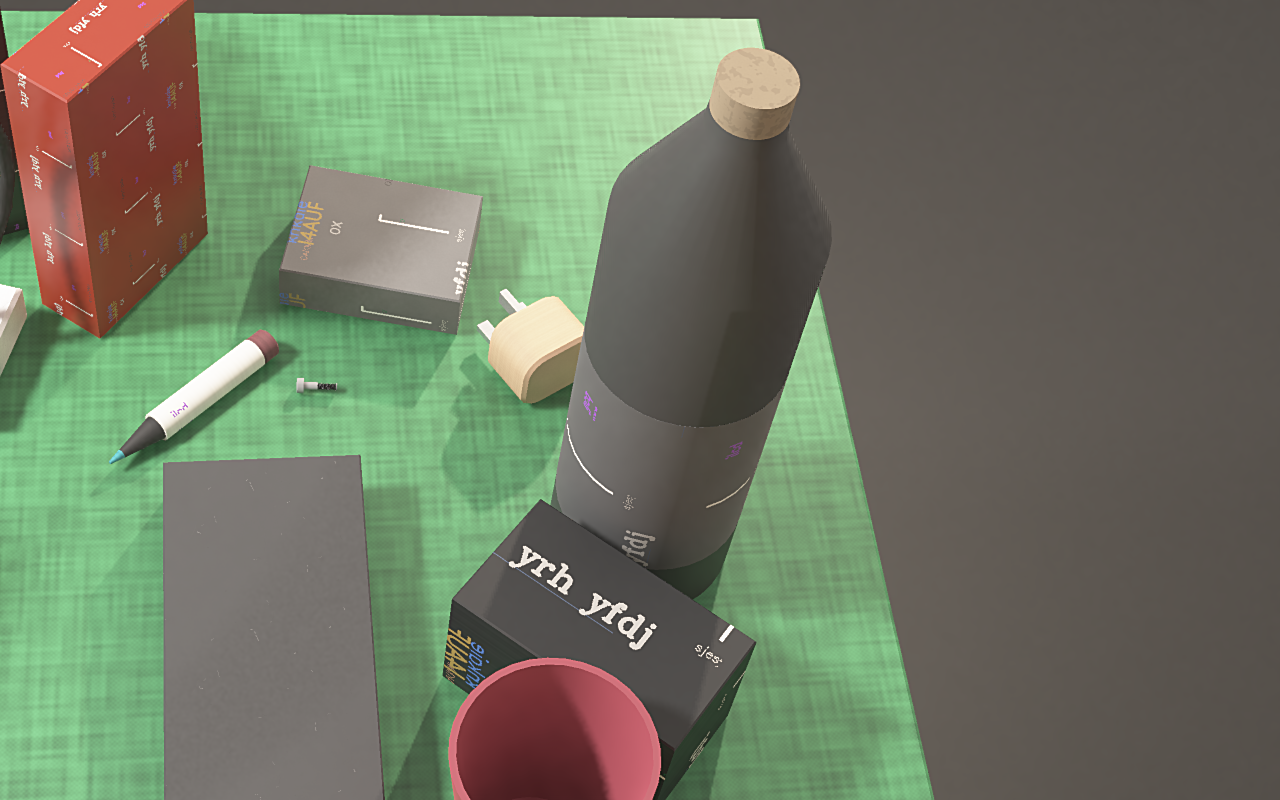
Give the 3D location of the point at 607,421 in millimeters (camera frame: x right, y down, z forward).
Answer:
(-14, 9, 820)

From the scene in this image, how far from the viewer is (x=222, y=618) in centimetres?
86.0

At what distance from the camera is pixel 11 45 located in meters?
1.074

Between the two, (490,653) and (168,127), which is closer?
(490,653)

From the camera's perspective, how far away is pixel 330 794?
82.0cm

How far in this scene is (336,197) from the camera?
3.306ft

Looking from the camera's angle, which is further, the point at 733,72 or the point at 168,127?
the point at 168,127

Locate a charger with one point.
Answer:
(534, 346)

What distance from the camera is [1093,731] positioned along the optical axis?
1971 mm

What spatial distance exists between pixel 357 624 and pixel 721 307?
24.2cm

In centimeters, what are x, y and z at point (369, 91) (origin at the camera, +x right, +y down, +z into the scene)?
(-15.0, -17.1, 109.1)

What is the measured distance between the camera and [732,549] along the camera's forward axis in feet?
3.125

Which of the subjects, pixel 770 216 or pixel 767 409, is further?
pixel 767 409

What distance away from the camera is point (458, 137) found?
3.546 feet

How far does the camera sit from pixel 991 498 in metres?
2.117

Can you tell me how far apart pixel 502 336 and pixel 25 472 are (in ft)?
0.766

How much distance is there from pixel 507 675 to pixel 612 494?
4.25 inches

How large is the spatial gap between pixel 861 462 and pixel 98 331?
1.264 metres
